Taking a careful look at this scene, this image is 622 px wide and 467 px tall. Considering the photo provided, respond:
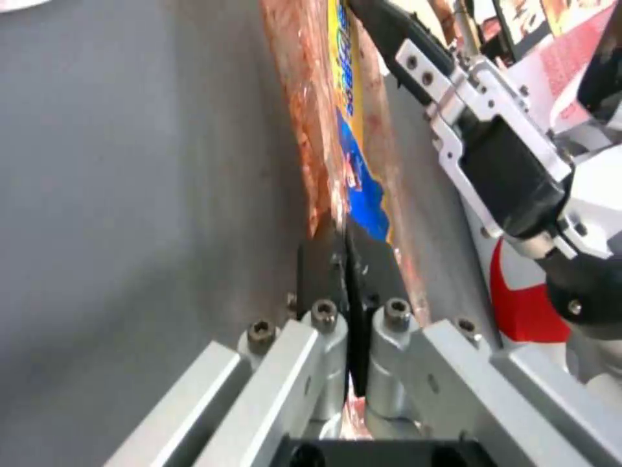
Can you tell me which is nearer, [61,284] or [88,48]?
[61,284]

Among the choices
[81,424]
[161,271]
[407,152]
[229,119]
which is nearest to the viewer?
[81,424]

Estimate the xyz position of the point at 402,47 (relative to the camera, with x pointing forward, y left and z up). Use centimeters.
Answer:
(17.5, -5.1, 7.7)

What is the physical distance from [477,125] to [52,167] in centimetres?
19.4

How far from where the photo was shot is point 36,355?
84 mm

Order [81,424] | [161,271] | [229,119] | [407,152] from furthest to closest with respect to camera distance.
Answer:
[407,152] > [229,119] > [161,271] > [81,424]

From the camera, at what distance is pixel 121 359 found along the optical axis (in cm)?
9.7

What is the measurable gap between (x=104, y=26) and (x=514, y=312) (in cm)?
38.3

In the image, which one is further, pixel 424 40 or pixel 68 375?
pixel 424 40

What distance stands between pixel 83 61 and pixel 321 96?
9.3 centimetres

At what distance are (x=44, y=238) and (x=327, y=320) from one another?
86 mm

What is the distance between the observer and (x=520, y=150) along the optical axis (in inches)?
6.45

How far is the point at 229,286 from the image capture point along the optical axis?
0.131 metres

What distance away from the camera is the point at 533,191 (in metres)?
0.163

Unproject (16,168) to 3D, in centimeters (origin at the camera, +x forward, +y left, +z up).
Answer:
(9.3, 8.8, 1.4)

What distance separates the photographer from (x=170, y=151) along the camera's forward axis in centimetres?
13.1

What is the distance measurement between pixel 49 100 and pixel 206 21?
0.090m

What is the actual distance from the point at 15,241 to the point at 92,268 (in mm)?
19

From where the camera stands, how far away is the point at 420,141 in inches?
13.98

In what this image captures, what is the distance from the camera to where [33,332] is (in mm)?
85

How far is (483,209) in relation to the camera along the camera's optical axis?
0.179m

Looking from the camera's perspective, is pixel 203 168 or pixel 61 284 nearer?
pixel 61 284

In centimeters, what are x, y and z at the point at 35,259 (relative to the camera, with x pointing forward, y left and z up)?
(9.0, 8.0, -0.6)
